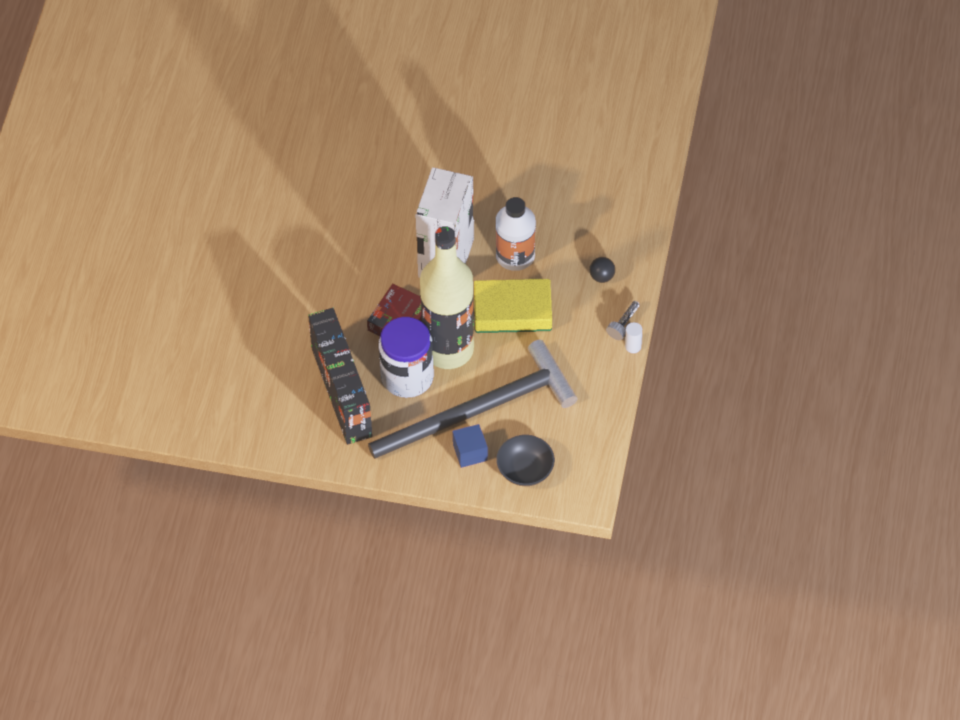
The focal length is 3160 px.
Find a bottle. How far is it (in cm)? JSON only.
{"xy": [448, 303], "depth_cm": 454.2}
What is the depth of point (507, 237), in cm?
471.4
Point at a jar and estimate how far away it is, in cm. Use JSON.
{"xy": [406, 357], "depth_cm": 457.6}
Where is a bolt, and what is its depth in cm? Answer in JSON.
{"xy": [618, 327], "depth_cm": 469.9}
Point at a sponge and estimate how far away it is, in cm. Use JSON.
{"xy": [512, 306], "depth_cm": 471.3}
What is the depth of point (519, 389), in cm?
464.9
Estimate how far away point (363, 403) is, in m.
4.55
